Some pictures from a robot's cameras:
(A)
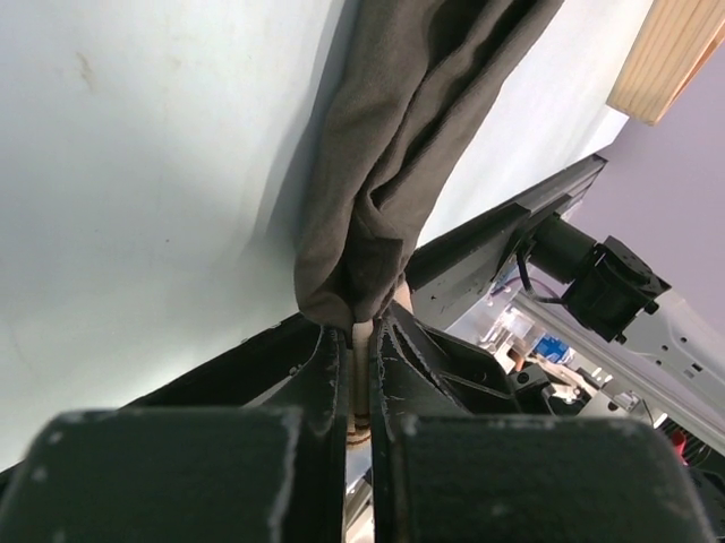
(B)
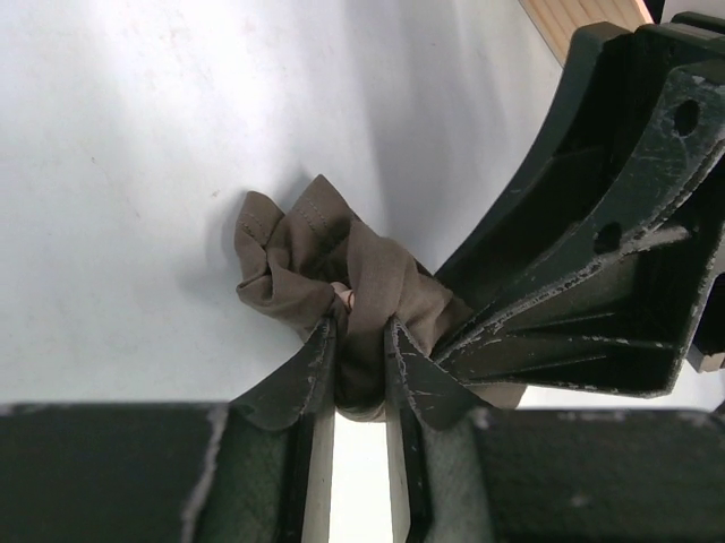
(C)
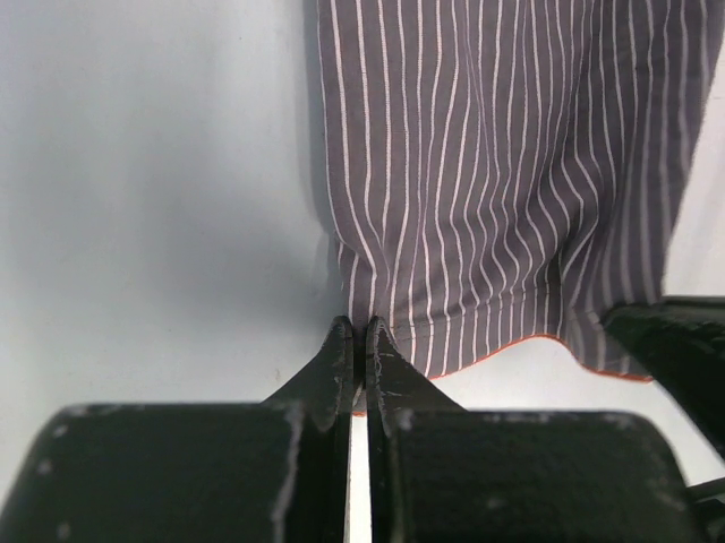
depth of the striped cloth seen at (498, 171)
approximately 15.8 centimetres
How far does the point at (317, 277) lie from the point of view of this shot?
approximately 14.2 centimetres
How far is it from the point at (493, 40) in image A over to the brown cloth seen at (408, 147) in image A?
approximately 4.3 centimetres
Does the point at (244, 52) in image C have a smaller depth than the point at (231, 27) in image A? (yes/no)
no
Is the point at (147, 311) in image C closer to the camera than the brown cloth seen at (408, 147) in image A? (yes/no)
yes
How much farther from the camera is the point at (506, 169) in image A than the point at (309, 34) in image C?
16.9 centimetres
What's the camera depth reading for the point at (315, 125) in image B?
approximately 17.9 centimetres
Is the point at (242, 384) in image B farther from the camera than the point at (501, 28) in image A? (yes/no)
yes
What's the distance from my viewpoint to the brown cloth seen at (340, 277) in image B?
approximately 15.8 centimetres
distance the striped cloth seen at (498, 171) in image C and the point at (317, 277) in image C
approximately 7.6 centimetres
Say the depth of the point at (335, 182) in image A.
approximately 12.5 centimetres
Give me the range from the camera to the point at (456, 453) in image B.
approximately 4.3 centimetres
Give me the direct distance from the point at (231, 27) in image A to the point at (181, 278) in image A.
approximately 6.1 centimetres
